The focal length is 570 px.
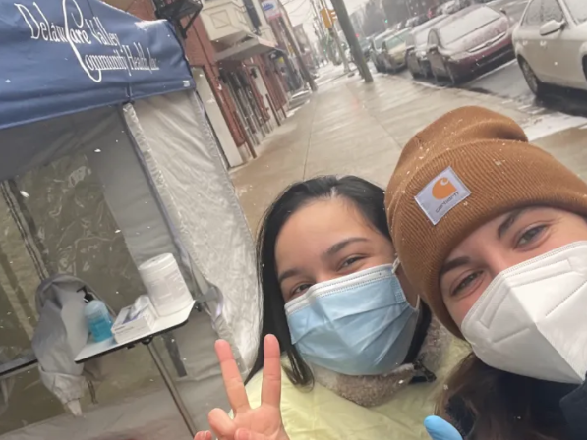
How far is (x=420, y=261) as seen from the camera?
1044mm

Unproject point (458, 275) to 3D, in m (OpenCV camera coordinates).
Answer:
(0.29, 0.10, 1.04)

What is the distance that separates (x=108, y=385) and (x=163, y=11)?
24.5 feet

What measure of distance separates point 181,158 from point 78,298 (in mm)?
950

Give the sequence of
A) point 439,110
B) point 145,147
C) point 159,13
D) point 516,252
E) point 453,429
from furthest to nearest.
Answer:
point 159,13 > point 439,110 > point 145,147 > point 516,252 > point 453,429

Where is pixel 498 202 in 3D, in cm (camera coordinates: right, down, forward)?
(33, -3, 99)

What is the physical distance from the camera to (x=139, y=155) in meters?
2.58

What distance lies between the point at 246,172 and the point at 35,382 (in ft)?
23.3

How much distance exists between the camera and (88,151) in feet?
8.68

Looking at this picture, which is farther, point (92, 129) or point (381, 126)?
point (381, 126)

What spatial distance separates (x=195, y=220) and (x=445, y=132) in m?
1.76

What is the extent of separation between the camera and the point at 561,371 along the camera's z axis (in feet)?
3.22

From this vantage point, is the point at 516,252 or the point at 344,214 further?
the point at 344,214

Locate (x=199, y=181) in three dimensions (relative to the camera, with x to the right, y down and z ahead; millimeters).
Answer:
(-532, -216, 3183)

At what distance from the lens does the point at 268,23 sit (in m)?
11.3

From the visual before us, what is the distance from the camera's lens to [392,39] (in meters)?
6.00

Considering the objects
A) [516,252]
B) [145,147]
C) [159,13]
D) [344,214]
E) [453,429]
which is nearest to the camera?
[453,429]

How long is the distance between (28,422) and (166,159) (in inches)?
55.6

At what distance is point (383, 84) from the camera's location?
333 inches

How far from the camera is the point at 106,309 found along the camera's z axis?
2.48m

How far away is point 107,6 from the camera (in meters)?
2.63

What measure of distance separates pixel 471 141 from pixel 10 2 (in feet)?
4.72

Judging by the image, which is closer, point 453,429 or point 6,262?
point 453,429
